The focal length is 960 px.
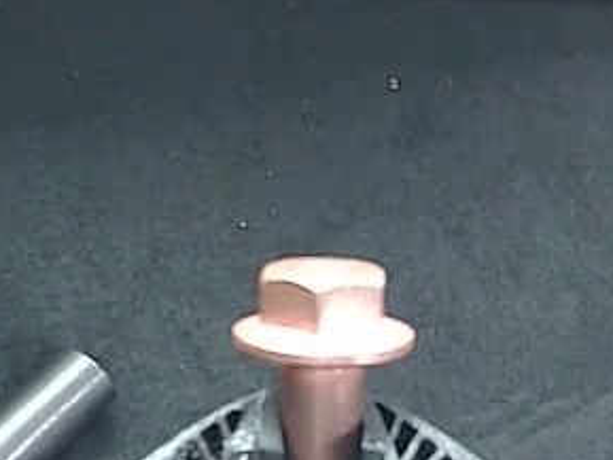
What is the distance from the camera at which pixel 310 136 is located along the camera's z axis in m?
0.33

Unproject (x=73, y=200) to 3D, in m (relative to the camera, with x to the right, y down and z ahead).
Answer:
(-0.065, -0.008, 0.281)

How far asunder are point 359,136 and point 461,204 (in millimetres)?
42

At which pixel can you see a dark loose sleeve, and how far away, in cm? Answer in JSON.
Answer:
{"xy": [37, 414], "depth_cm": 22.9}

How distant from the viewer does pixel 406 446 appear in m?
0.12

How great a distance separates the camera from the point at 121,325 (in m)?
0.26

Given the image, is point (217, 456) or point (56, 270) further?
point (56, 270)

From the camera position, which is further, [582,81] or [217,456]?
[582,81]

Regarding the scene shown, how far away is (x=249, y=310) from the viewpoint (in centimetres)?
28.0

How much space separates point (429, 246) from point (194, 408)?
0.10m

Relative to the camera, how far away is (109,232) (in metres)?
0.28

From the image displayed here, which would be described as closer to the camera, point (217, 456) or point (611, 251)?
point (217, 456)

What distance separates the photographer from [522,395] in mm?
297

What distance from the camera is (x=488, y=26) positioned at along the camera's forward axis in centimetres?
39.5

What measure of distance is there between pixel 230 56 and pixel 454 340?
12.2 centimetres

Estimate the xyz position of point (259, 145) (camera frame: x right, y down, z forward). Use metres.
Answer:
(-0.015, -0.027, 0.316)

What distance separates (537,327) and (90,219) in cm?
14.6

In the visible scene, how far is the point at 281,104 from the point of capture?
1.077 ft
